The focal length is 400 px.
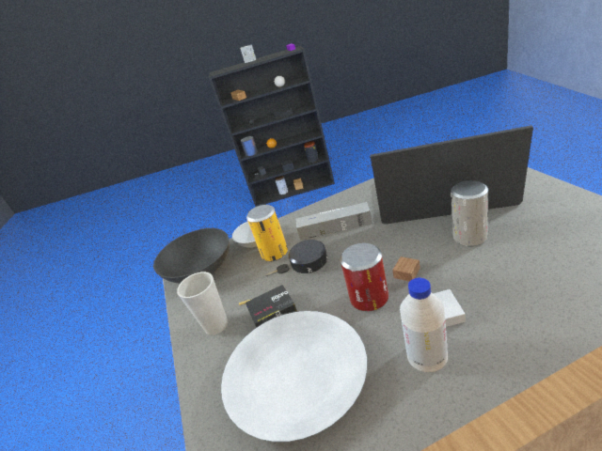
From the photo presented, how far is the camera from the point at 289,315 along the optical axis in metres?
0.756

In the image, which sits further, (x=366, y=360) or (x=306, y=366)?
(x=306, y=366)

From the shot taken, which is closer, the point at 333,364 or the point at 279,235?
the point at 333,364

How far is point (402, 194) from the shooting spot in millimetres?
891

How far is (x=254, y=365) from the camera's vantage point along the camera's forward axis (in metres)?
0.698

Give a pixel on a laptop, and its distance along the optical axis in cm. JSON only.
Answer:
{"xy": [446, 164], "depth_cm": 83.2}

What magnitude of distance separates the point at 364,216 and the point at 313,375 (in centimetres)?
42.5

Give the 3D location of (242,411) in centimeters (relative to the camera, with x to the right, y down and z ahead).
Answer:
(-9.1, 28.7, 62.1)

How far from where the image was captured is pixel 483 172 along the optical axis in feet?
2.754

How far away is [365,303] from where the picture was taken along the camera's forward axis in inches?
28.77

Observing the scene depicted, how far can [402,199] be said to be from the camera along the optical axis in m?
0.902

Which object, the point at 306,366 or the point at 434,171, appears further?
the point at 434,171

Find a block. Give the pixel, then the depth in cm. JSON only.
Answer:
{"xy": [406, 269], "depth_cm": 77.9}

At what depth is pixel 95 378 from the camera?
194.6cm

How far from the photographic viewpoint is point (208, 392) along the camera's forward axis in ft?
2.247

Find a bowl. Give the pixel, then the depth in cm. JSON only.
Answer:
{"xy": [192, 255], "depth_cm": 103.5}

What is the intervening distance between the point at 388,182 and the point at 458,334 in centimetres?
35.1

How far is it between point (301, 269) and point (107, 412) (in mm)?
1427

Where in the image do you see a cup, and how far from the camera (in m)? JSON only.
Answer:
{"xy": [203, 302], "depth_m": 0.739}

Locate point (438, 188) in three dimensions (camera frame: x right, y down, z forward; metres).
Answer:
(0.300, -0.081, 0.874)

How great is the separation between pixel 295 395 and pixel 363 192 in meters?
0.620
